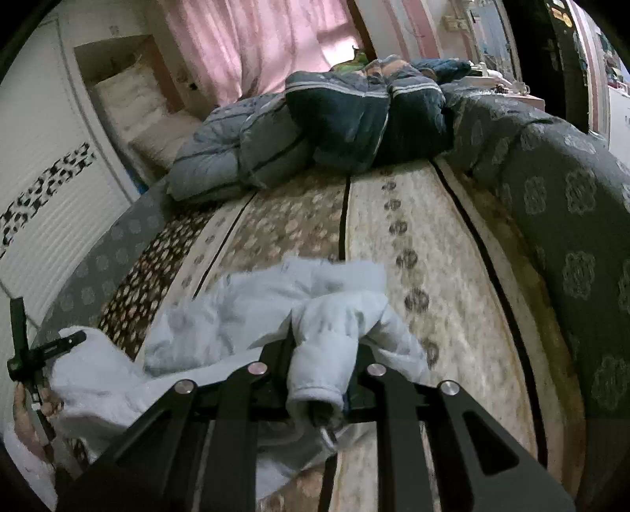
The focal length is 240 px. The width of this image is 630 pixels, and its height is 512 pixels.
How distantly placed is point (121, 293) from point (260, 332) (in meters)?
0.918

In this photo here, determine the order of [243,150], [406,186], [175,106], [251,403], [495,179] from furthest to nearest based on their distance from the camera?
[175,106], [243,150], [406,186], [495,179], [251,403]

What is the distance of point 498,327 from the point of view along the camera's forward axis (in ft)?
0.939

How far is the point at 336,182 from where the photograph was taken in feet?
2.630

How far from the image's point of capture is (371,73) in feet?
3.080

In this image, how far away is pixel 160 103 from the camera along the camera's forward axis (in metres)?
1.370

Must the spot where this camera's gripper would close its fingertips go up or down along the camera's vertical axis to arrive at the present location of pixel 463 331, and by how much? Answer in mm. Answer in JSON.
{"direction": "down", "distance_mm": 77}

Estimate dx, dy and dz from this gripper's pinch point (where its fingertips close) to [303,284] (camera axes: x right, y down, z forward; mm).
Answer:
(-21, 5, 251)

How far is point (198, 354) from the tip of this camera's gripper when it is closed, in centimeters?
28.5

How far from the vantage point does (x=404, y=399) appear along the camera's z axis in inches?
2.42

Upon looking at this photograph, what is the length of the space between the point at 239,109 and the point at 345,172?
77.1cm

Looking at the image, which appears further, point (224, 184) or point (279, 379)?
point (224, 184)

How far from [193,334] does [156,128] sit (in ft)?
5.814

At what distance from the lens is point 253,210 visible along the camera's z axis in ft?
2.864

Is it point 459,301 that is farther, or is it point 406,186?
point 406,186

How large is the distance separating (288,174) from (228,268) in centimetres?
49.3

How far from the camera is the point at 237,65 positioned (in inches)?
51.47

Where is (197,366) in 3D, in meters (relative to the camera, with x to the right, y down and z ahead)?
(-0.180, 0.163, 0.308)

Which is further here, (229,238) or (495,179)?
(229,238)

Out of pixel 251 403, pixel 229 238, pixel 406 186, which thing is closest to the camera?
pixel 251 403

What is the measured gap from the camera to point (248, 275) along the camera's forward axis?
0.437 meters

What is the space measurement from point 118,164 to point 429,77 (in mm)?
1784

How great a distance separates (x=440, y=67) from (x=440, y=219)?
2.759 ft

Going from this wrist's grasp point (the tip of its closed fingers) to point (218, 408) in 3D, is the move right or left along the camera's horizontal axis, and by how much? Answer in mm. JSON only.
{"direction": "left", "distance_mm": 30}

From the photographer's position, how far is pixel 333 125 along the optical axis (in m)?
0.696

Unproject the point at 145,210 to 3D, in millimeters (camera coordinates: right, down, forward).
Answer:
(-931, -261, 1069)

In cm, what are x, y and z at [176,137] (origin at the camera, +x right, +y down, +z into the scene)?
(-101.2, -87.7, 138.4)
